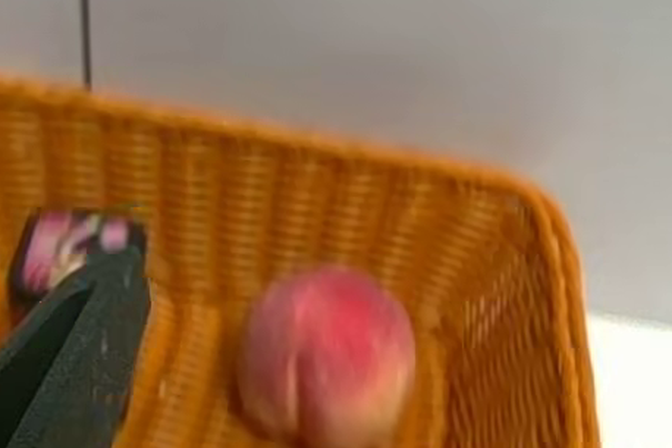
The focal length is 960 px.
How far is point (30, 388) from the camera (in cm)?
10.0
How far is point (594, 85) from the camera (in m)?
0.398
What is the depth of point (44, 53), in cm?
38.6
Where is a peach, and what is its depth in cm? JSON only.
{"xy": [327, 351], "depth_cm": 34.5}
